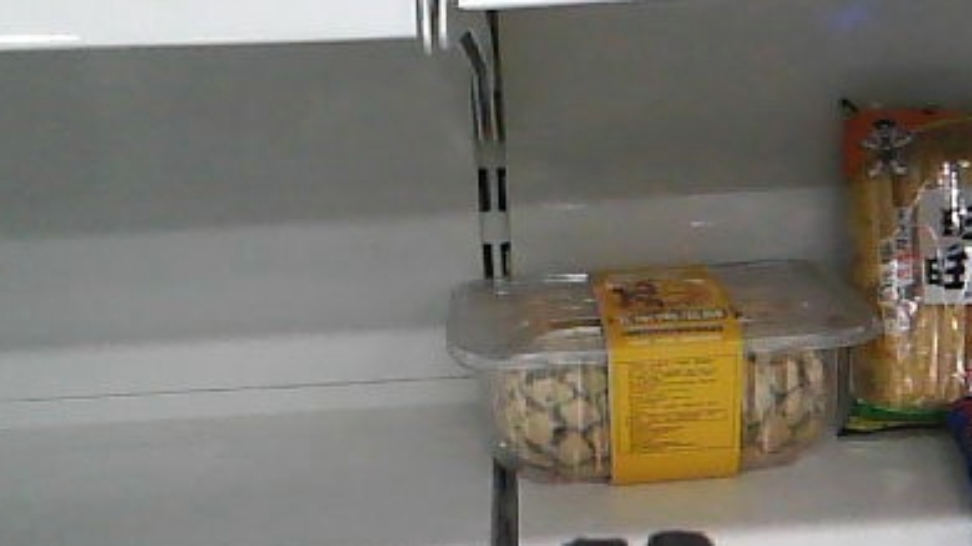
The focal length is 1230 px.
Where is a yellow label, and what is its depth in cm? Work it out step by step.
Pixel: (674, 345)
Edge pixels: (610, 379), (742, 366)
Size in the image = sqrt((742 - 610)^2 + (379 - 366)^2) = 133 px
True size ≈ 7.0 cm
Depth = focal length * true size / size in the image = 1230 * 7.0 / 133 = 64.7 cm
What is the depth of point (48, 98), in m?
0.74
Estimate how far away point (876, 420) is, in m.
0.74
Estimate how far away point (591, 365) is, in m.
0.65
